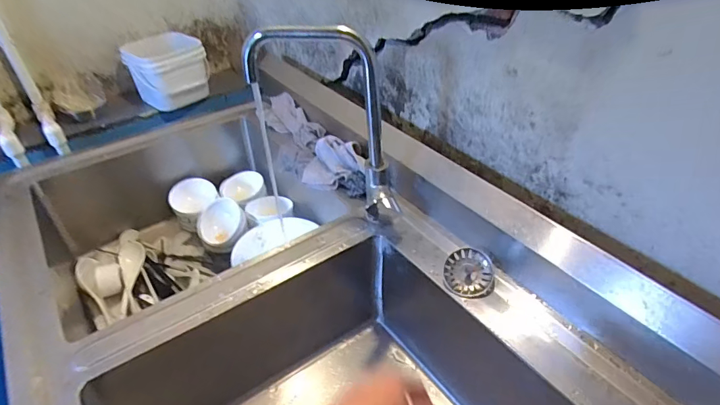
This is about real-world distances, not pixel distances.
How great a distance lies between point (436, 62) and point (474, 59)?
0.314 ft

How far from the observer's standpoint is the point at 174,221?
3.879ft

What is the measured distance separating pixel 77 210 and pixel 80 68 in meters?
0.380

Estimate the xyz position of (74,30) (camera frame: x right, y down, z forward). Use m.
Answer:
(-0.729, -0.440, 1.144)

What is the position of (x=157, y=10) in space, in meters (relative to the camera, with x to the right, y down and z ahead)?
(-0.562, -0.535, 1.244)

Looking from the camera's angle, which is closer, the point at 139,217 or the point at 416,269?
the point at 416,269

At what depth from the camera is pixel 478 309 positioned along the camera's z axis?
68.5 centimetres

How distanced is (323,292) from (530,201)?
0.438m

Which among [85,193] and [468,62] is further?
[85,193]

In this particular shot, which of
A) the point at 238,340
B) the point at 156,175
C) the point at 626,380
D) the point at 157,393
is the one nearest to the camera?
the point at 626,380

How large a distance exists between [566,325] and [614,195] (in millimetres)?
193

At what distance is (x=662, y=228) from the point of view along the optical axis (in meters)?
0.580

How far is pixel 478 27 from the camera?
0.693 m

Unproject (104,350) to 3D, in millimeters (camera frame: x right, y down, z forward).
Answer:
(-360, 209, 633)

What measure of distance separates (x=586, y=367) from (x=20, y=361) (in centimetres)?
74.8

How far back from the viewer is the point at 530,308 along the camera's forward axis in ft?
2.210

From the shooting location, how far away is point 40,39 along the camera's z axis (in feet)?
3.621

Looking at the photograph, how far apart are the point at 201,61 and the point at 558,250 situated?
1.008 m

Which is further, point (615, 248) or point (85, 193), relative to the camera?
point (85, 193)

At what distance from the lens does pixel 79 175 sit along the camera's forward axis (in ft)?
3.551

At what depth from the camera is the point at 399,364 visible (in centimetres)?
87.0

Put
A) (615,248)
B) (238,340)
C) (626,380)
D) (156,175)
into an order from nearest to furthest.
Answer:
(626,380) → (615,248) → (238,340) → (156,175)

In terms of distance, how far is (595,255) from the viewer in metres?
0.597
